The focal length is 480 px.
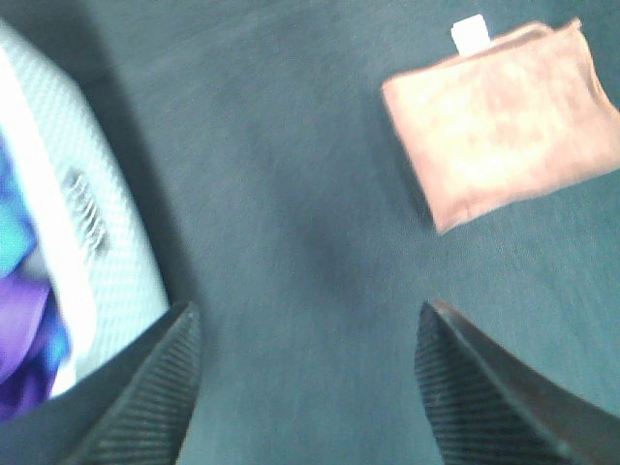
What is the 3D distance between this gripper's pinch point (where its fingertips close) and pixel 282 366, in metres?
0.304

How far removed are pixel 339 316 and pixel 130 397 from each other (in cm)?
34.3

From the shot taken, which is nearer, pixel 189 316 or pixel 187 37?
pixel 189 316

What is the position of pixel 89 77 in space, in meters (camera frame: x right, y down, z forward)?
(-0.201, -0.123, 0.444)

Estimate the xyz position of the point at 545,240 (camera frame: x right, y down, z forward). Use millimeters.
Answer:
(201, 25, 408)

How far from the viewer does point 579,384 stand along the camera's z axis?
15.49 inches

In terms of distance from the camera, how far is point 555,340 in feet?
1.307

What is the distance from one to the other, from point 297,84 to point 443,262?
0.203m

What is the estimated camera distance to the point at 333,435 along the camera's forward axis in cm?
39.8

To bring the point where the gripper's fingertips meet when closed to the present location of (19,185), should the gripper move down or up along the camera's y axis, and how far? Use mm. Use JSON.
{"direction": "up", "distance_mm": 50}

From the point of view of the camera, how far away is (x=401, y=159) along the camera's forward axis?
422 millimetres

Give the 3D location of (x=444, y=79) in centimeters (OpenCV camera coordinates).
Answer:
(12.1, -11.7, 42.8)

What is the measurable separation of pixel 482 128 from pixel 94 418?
41.0cm

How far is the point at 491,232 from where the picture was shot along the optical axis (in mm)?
412

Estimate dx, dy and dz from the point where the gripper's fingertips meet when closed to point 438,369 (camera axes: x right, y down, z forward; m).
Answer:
(0.028, 0.003, -0.016)

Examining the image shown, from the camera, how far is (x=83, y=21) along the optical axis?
451mm

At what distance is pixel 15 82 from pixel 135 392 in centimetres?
27.4

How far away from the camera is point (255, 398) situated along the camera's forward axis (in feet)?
1.328

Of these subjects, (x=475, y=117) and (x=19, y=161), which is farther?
(x=475, y=117)

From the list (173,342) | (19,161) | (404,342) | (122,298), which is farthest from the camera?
(404,342)

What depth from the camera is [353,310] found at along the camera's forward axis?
41.0 cm

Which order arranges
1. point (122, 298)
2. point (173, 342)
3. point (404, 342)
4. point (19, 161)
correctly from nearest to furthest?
point (173, 342), point (19, 161), point (122, 298), point (404, 342)

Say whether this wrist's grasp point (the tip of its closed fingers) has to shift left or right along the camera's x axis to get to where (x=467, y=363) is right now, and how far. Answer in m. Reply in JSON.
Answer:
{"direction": "right", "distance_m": 0.030}

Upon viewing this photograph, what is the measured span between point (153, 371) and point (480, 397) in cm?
5.8

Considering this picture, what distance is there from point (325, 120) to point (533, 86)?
0.185m

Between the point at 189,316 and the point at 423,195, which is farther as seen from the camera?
the point at 423,195

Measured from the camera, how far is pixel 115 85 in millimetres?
442
